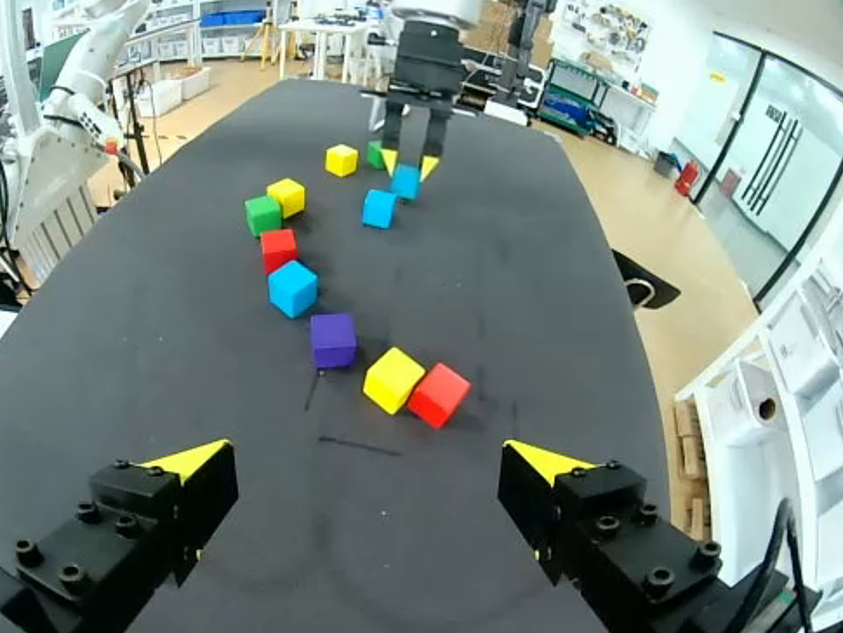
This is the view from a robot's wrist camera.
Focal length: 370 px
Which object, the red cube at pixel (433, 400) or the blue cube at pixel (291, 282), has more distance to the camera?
blue cube
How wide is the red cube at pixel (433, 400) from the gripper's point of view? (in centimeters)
2.9
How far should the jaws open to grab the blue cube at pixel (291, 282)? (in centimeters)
4.1
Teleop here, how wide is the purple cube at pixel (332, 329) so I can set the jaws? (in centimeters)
3.2
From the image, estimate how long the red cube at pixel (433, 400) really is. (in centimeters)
4.2
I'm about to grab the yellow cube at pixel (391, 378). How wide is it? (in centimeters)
3.1
